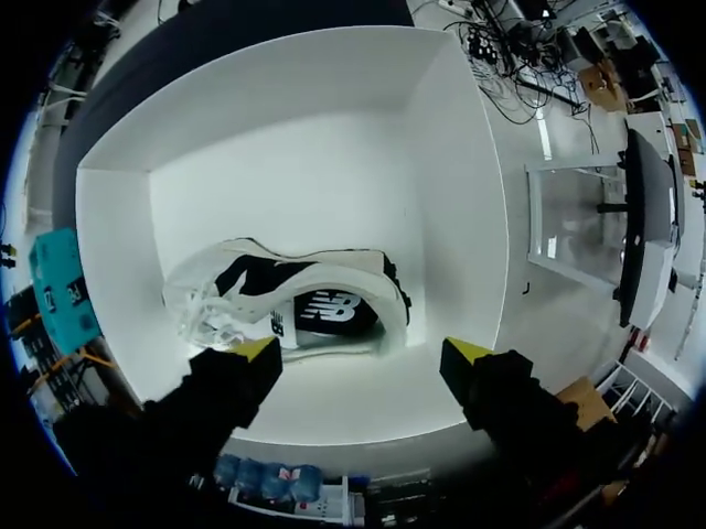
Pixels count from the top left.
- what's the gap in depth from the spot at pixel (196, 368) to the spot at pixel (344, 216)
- The spot at pixel (344, 216) is farther by 18.5 centimetres.
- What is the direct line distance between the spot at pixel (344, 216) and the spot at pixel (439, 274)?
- The distance is about 11.7 centimetres.
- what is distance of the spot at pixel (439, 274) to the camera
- Somewhere near 22.0 centimetres.
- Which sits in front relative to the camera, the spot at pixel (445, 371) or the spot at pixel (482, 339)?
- The closer one is the spot at pixel (445, 371).
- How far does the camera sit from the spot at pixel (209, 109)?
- Depth: 14.4 centimetres.
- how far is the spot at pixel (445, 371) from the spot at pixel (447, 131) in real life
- That's roughly 15.9 centimetres.
